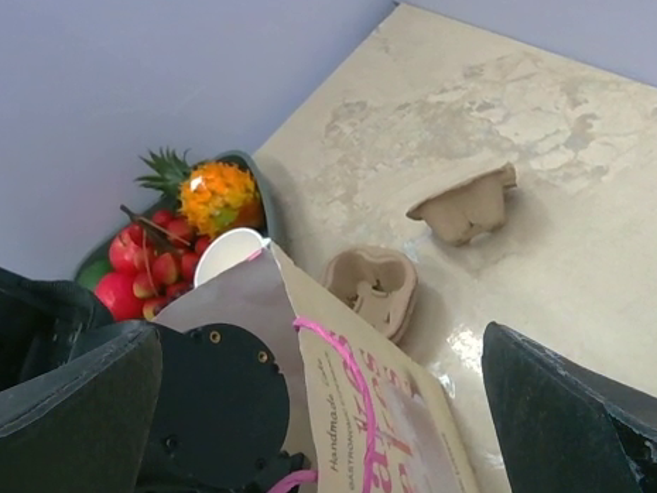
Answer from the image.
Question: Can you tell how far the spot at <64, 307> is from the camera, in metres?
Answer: Approximately 0.231m.

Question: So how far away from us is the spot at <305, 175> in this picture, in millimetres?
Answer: Close to 766mm.

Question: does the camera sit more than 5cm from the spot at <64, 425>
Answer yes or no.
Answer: yes

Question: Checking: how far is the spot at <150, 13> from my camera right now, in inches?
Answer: It's about 28.1in away.

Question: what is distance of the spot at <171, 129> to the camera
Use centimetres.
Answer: About 80.5cm from the camera.

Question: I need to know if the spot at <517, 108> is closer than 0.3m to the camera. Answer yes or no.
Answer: no

